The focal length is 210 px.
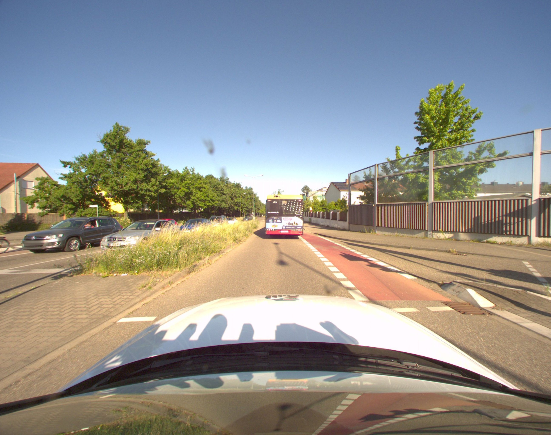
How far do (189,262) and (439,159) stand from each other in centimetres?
1457

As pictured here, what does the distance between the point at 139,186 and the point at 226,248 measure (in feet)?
77.6

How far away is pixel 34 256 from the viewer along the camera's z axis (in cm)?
891

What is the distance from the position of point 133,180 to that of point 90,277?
84.1ft

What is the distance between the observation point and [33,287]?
15.7 feet

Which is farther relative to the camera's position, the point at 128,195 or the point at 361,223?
the point at 128,195

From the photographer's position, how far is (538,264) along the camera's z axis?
22.0 ft

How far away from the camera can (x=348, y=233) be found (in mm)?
17539

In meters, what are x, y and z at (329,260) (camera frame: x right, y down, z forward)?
(1.76, 1.55, 7.26)

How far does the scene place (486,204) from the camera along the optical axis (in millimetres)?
10723

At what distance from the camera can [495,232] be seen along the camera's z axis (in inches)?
414

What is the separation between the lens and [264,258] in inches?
305

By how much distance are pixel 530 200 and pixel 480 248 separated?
3.53m

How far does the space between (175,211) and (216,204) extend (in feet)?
44.9

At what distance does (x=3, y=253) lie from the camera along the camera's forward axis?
31.7ft

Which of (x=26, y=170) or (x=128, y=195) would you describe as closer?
(x=128, y=195)

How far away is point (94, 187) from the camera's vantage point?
26.0 m

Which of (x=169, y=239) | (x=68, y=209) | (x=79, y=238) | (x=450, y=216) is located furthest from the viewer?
(x=68, y=209)

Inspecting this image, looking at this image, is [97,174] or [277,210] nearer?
[277,210]

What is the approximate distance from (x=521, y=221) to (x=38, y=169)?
202ft

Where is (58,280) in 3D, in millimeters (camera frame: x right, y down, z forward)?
(-5663, 1625, 5284)

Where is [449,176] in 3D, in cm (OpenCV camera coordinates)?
(1195, -277, 1447)

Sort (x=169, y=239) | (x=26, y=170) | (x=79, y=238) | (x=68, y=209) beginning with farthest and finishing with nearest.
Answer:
(x=26, y=170) → (x=68, y=209) → (x=79, y=238) → (x=169, y=239)
